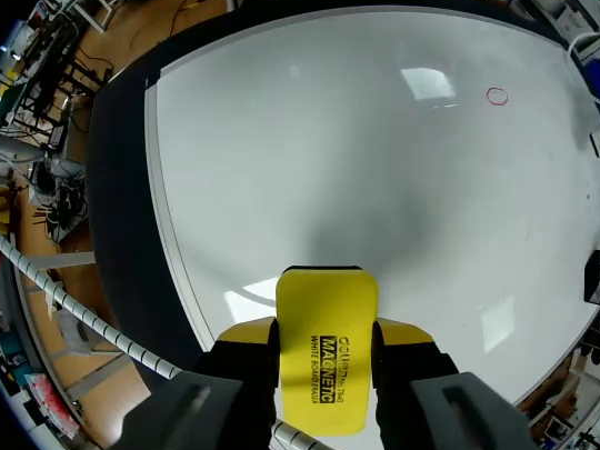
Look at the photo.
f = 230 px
- Report the depth value at pixel <349, 240>. Use a full sentence.
- In this image, the depth of pixel <349, 240> is roughly 17.6 centimetres.
- Distance between pixel <515, 176> and pixel <181, 217> please
Tell me briefly.
- The distance of pixel <515, 176> from pixel <181, 217> is about 33.0 centimetres.
- Give the depth of pixel <186, 245> relative to the camera. Use a full sentence.
- From the viewpoint of this photo, pixel <186, 245> is 18.7 centimetres away.
- Tell me the distance between the camera and pixel <365, 88>. Use a full sentence.
- As far as I can tell, pixel <365, 88> is 17.8 centimetres from the camera.
- What's the distance from my viewpoint to pixel <443, 171>? Tell me briefly.
- In camera coordinates, pixel <443, 171> has a depth of 17.1 centimetres.
- Find out if pixel <318, 232> is farther than 40 centimetres from the camera
- nope
- I want to know how far pixel <181, 217> is from the camera. Use a full sentence.
- The distance from the camera to pixel <181, 217> comes out to 18.8 centimetres.
- Looking at this photo, what's the depth of pixel <515, 176>? Tell me briefly.
- The range from the camera to pixel <515, 176> is 16.3 centimetres.
